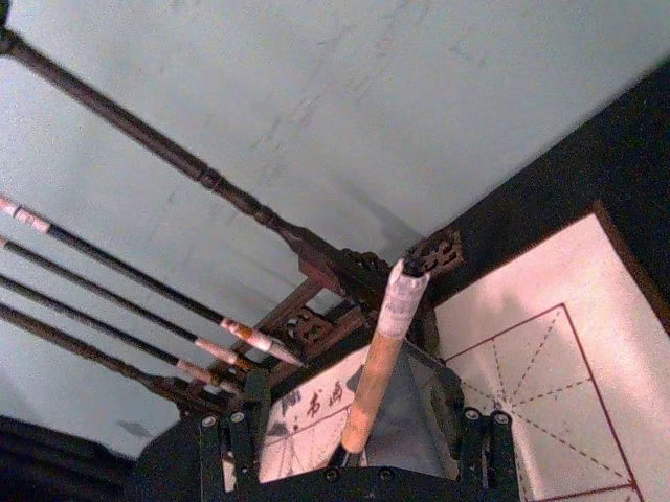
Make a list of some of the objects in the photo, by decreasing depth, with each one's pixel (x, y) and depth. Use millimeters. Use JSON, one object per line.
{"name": "calligraphy grid paper", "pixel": [306, 426], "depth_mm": 403}
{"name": "calligraphy grid paper", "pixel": [560, 338], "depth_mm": 235}

